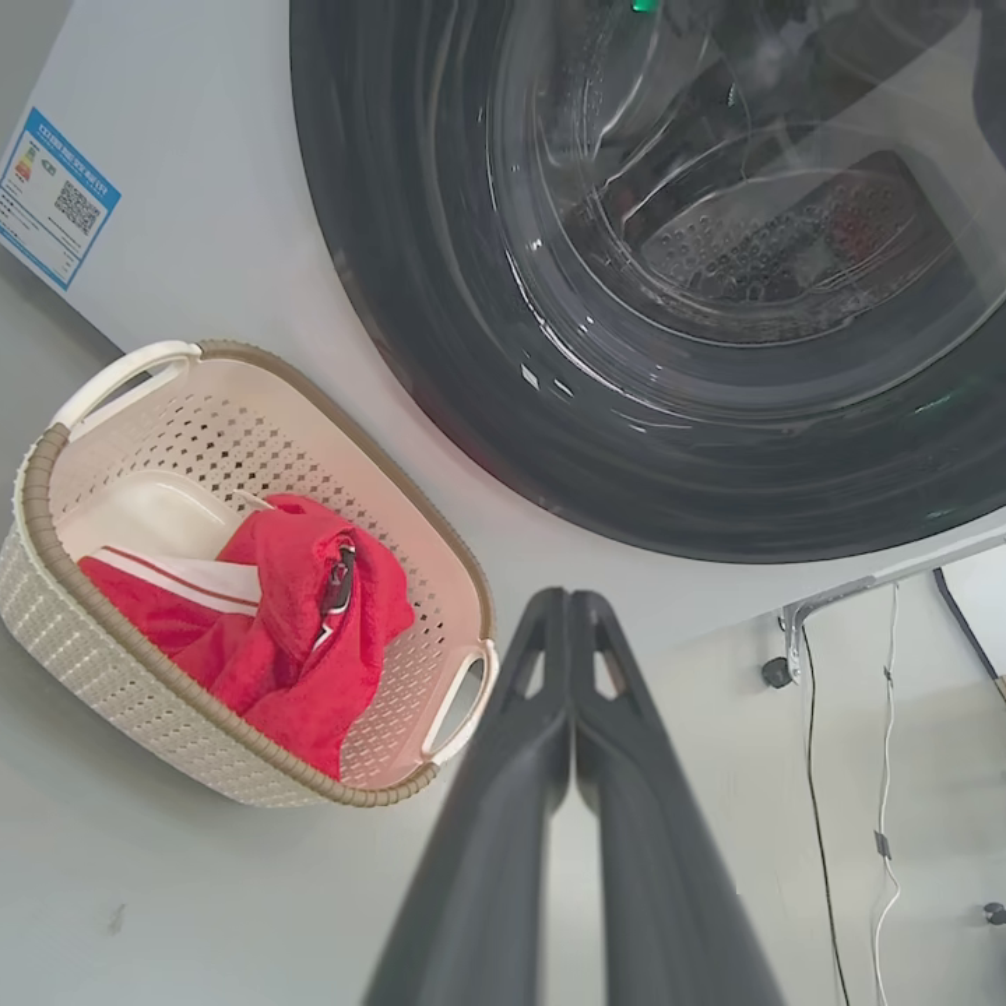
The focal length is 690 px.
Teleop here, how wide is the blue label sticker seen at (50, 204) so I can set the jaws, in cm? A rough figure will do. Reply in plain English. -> The estimated width of the blue label sticker seen at (50, 204) is 7 cm.
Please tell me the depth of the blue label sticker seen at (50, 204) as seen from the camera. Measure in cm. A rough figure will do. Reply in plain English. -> The blue label sticker seen at (50, 204) lies at roughly 42 cm from the camera.
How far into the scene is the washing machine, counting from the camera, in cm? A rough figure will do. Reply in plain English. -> From where the picture was taken, the washing machine is about 41 cm away.
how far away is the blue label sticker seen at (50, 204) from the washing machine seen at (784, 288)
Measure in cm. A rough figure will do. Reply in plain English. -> Going straight from the washing machine seen at (784, 288) to the blue label sticker seen at (50, 204) covers 47 cm.
